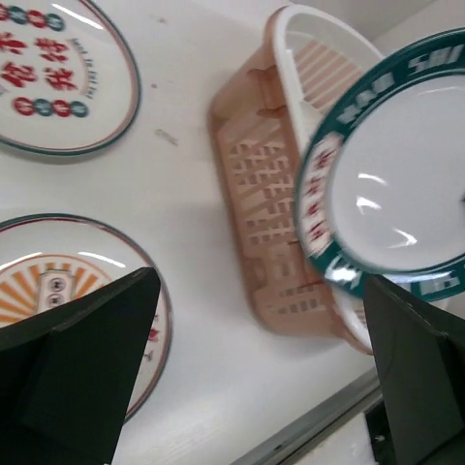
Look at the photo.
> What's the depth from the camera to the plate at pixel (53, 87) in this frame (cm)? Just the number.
37.2
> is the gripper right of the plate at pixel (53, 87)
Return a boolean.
true
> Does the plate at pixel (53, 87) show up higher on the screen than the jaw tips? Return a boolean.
true
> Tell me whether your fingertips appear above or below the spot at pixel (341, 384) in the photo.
above
